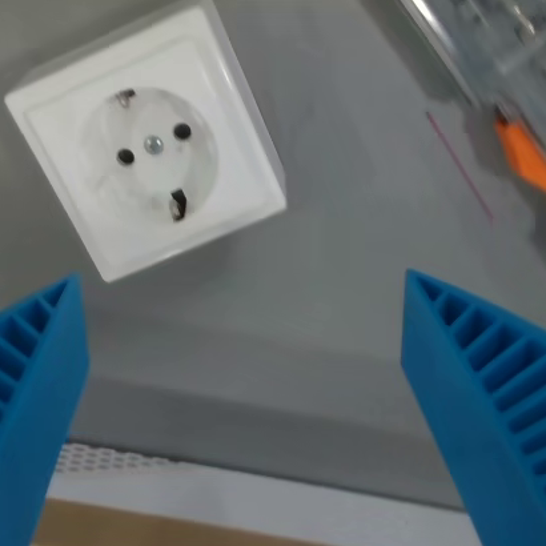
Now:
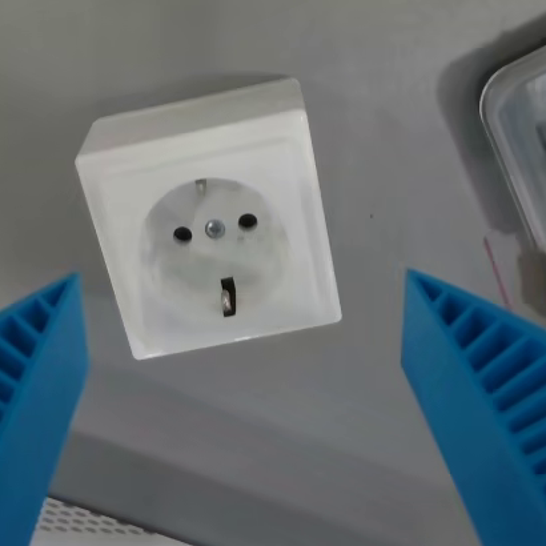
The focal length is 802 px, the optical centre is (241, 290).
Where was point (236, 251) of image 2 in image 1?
[178, 162]
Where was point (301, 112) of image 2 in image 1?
[197, 8]
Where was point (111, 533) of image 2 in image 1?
[136, 467]
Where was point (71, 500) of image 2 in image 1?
[96, 442]
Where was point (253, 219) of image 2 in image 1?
[187, 128]
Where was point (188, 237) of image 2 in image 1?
[131, 158]
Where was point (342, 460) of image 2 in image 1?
[341, 357]
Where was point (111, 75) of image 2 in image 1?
[34, 26]
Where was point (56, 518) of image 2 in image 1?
[83, 460]
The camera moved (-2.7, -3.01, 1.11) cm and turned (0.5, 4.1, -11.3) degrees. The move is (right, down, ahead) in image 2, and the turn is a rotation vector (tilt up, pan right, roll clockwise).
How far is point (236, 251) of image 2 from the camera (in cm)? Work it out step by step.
In image 1: (178, 162)
Lens distortion: small
With the camera's turn undone = (178, 162) rotated by (-0.5, -4.1, 11.3) degrees = (146, 153)
Shift in y = 153 - 251 = -98 px
Pixels from centre = 153 - 290 = -137 px
Depth = (focal length × move down - pixels from centre × move ahead) / shift = (802 × (-3.01) - (-137) × 1.11) / (-98) = (-2414.02 - (-152.07)) / (-98) = -2261.95 / (-98) = 23.1 cm
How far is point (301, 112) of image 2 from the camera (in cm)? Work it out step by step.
In image 1: (197, 8)
Lens distortion: small
With the camera's turn undone = (197, 8) rotated by (-0.5, -4.1, 11.3) degrees = (195, 6)
Shift in x = 195 - 301 = -106 px
Pixels from centre = 195 - 241 = -46 px
Depth = (focal length × move right - pixels from centre × move ahead) / shift = (802 × (-2.7) - (-46) × 1.11) / (-106) = (-2165.4 - (-51.06)) / (-106) = -2114.34 / (-106) = 19.9 cm
